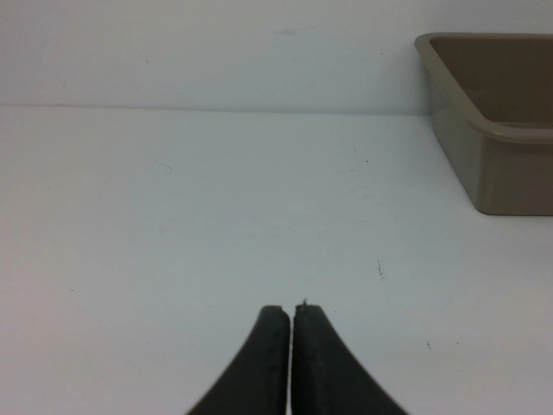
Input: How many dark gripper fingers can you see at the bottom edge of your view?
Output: Two
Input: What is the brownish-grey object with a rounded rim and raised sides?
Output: An open bin or tub
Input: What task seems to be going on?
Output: No clear task is visible; your gripper is empty over a mostly bare white surface, perhaps before or after moving something to or from the container.
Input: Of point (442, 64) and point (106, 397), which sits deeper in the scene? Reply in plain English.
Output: Point (442, 64).
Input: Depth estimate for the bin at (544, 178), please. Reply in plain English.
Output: About 38.5 centimetres.
